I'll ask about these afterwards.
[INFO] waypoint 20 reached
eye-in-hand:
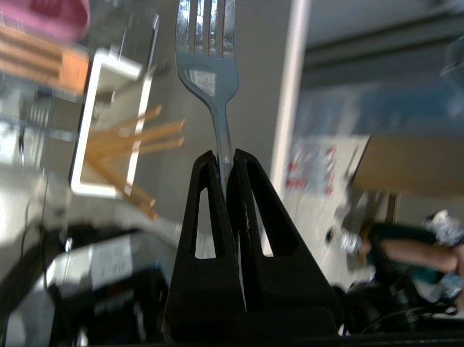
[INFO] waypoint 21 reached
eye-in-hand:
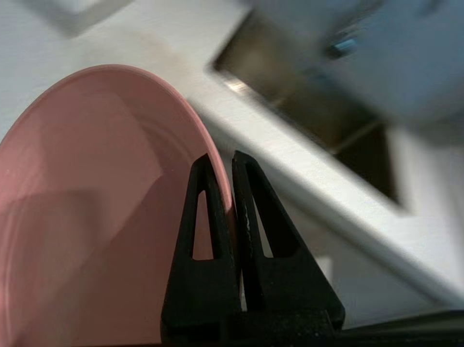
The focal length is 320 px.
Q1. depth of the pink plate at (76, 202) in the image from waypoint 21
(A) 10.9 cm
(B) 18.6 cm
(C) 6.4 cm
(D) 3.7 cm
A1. (B)

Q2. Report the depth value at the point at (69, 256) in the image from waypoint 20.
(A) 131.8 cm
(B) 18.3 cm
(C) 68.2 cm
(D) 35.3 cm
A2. (C)

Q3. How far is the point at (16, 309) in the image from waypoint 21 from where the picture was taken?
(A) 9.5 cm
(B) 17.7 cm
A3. (B)

